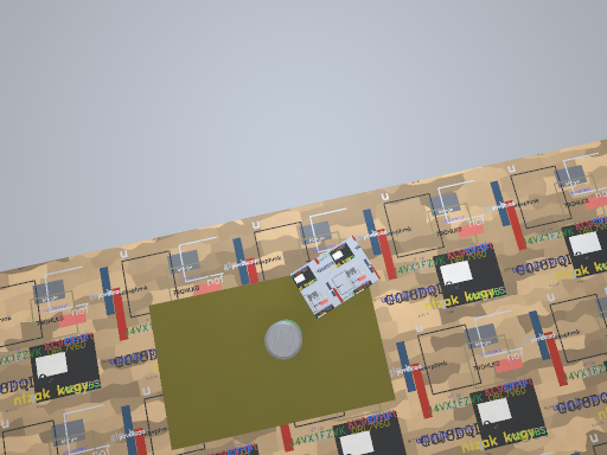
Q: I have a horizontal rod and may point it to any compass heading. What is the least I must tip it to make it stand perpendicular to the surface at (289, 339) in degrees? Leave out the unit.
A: 90
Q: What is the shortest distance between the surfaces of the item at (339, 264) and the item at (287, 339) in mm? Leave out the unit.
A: 31
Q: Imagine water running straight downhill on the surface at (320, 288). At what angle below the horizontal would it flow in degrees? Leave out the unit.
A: 0
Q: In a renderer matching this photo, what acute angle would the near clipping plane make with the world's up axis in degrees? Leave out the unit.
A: 80
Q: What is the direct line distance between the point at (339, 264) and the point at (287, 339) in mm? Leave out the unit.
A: 186
